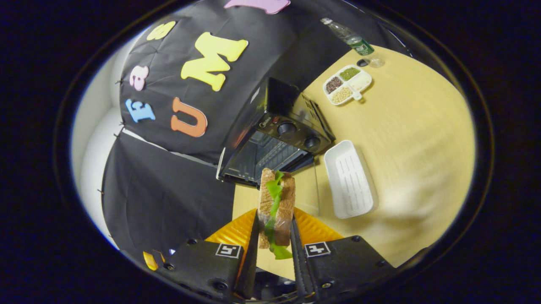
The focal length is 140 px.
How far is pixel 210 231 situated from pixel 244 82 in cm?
130.7

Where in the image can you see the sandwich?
(275,203)

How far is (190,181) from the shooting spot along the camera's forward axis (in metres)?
1.02

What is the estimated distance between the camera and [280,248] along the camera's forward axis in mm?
101

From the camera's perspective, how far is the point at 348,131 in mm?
288

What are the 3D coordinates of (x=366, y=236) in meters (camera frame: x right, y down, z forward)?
(0.168, 0.165, 0.154)

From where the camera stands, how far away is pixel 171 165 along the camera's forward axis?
3.016 feet

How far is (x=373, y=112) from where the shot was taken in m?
0.23

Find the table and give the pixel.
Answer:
(405, 139)

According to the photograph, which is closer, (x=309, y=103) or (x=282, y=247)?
(x=282, y=247)

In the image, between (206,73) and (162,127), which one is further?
(162,127)

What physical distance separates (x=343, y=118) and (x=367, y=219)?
278mm

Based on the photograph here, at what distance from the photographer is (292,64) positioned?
19.36 inches

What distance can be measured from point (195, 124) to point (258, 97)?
0.66 metres

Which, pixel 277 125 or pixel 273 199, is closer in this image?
pixel 273 199

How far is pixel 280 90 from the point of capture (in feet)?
1.03

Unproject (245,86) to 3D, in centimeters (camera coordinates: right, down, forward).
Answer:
(-13.2, -39.0, 59.7)

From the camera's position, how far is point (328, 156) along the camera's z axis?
0.910 feet

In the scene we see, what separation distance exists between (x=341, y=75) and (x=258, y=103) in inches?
12.03
